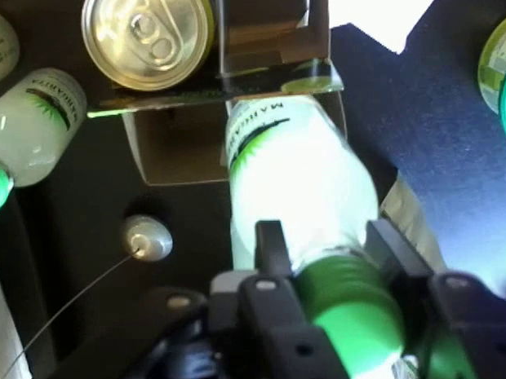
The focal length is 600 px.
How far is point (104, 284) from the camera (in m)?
0.49
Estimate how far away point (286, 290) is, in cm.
12.7
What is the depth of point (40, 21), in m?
0.40
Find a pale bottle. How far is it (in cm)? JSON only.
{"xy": [299, 174], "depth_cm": 19.4}
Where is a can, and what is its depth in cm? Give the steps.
Position in the image: (148, 21)
Opposite edges: (83, 34), (211, 13)
Apparent size = √((211 - 83)² + (34 - 13)²) = 130 px
Real size ≈ 5.7 cm
Depth = focal length × real size / apparent size = 600 × 5.7 / 130 = 26.3 cm
